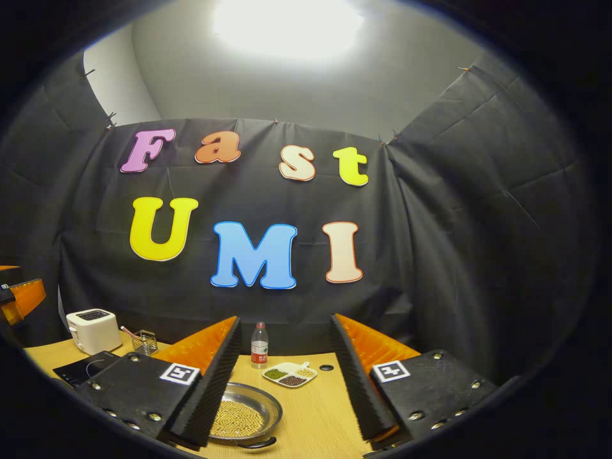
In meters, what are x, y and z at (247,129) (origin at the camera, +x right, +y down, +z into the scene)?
(-0.309, -0.643, 0.986)

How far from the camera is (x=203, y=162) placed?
2.831ft

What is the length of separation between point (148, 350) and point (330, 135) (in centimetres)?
149.8

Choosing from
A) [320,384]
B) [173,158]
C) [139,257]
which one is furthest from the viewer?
[173,158]

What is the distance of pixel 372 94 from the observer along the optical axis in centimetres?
172.3

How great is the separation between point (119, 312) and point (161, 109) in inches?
106.12

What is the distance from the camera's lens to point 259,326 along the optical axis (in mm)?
626

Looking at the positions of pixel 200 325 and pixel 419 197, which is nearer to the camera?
pixel 200 325

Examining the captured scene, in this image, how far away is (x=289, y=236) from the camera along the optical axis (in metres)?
0.853

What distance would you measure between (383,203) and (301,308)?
68.4 cm

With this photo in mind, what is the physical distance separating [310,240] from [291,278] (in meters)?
0.201

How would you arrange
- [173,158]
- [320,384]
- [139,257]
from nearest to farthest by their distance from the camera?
[320,384] < [139,257] < [173,158]

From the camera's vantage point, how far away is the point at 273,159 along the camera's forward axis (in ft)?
3.135

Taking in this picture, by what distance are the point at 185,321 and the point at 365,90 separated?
8.756 feet

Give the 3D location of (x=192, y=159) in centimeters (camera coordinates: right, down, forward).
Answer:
(-55.9, -41.0, 85.7)

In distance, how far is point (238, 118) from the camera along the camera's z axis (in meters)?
0.999

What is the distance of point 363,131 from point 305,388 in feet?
9.389

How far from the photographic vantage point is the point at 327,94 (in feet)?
5.953

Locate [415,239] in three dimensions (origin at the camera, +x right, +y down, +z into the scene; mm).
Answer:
(492, 47, 825)

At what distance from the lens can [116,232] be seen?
0.645 meters

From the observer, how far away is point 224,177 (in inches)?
34.23

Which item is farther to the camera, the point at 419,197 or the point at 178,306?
the point at 419,197
